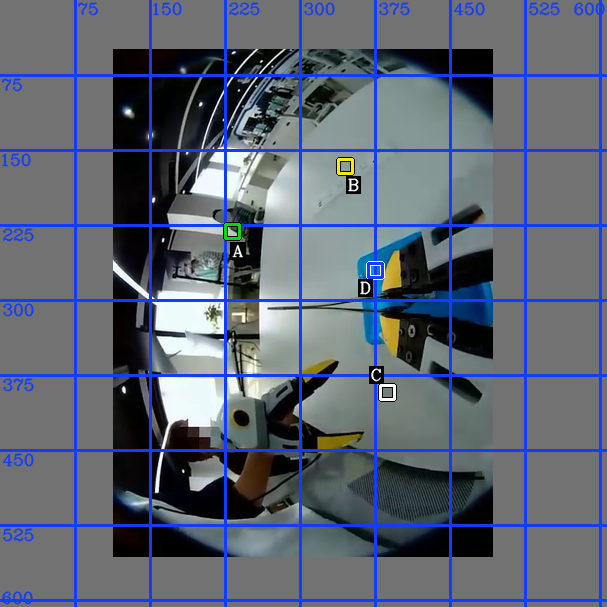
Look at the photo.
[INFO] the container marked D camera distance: 9.3 inches
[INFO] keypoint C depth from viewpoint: 8.4 inches
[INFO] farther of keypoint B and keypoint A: keypoint A
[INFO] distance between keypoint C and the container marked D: 7.6 inches
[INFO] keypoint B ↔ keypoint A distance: 166.4 inches
